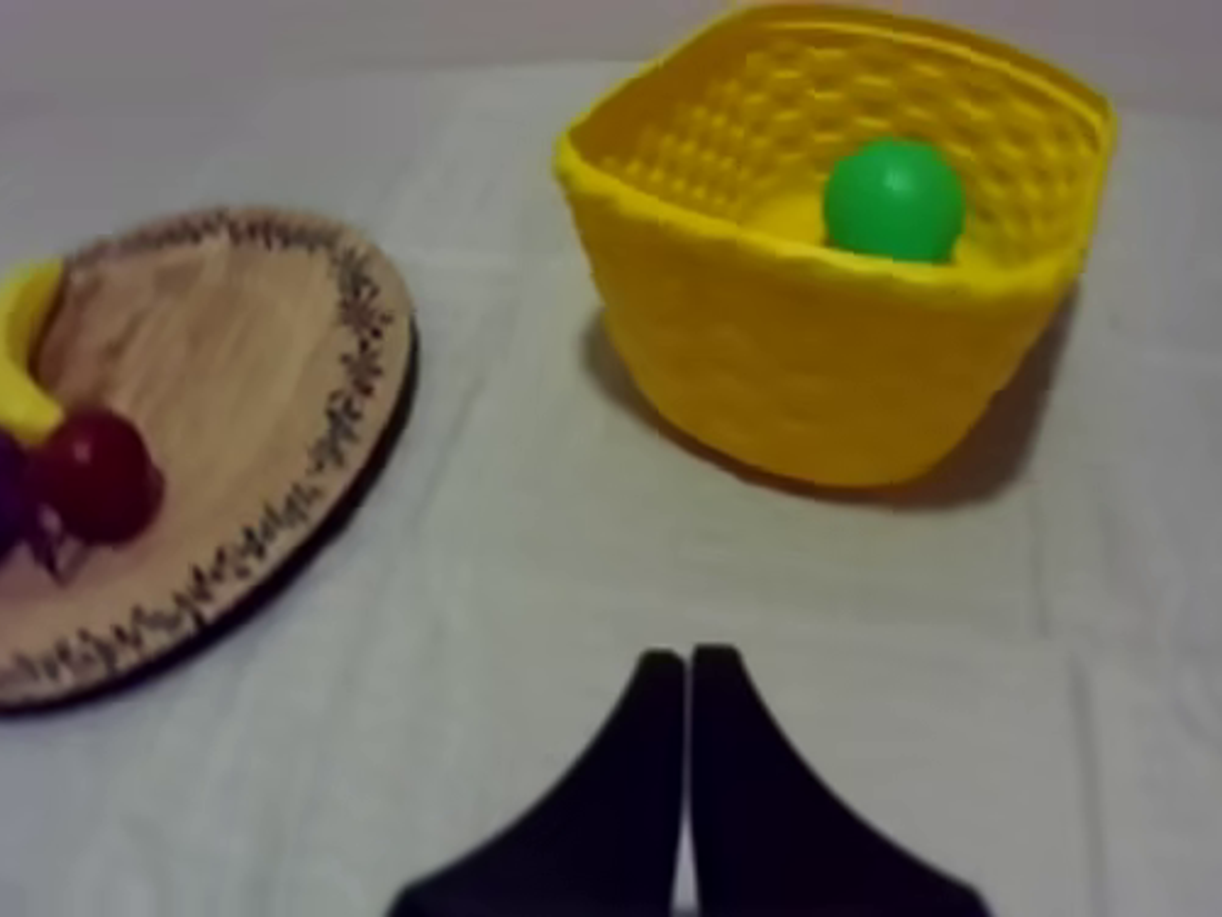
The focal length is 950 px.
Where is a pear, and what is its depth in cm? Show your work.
Location: (891, 203)
Edge pixels: (823, 199), (962, 199)
Apparent size = 962 - 823 = 139 px
Physical size ≈ 5.8 cm
Depth = focal length * physical size / apparent size = 950 * 5.8 / 139 = 39.6 cm
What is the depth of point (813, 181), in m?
0.461
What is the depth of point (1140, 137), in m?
0.554
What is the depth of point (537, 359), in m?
0.385
